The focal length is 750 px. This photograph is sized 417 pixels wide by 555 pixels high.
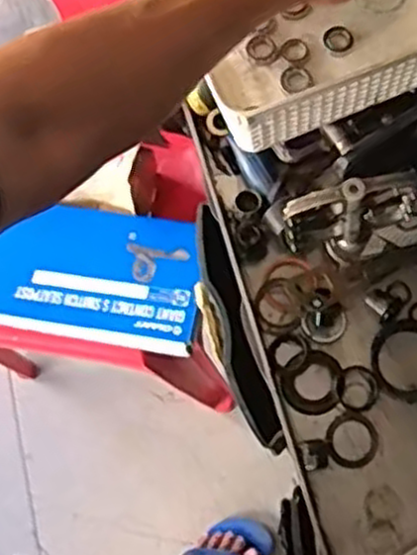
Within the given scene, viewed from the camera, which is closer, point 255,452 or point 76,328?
point 76,328

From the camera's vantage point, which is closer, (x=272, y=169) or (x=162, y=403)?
(x=272, y=169)

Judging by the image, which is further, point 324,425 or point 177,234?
point 177,234

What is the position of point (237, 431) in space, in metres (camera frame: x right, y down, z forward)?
(0.055, 0.275, 1.382)

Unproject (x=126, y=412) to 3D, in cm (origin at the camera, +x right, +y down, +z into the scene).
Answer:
(-14.8, 24.6, 144.3)

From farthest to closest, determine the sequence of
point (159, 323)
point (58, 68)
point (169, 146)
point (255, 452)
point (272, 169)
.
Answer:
point (255, 452) > point (169, 146) > point (159, 323) > point (272, 169) > point (58, 68)

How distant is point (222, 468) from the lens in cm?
138.5

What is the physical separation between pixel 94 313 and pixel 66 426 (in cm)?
51.8

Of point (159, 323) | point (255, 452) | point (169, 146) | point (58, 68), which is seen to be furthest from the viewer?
point (255, 452)

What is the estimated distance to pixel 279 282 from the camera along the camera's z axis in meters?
0.605

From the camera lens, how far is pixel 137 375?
4.721 feet

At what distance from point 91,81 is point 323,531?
35.7cm

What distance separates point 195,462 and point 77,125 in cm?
107.8

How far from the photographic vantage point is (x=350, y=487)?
559mm

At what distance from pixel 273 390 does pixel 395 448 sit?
0.334 ft

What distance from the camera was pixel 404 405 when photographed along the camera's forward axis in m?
0.575

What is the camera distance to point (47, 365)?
148.0 cm

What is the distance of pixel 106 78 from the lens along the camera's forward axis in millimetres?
420

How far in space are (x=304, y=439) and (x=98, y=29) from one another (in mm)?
332

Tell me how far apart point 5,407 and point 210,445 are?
15.25 inches

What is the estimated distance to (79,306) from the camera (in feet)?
3.311

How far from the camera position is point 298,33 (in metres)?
0.622

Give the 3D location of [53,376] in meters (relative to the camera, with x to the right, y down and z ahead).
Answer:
(-0.284, 0.181, 1.471)
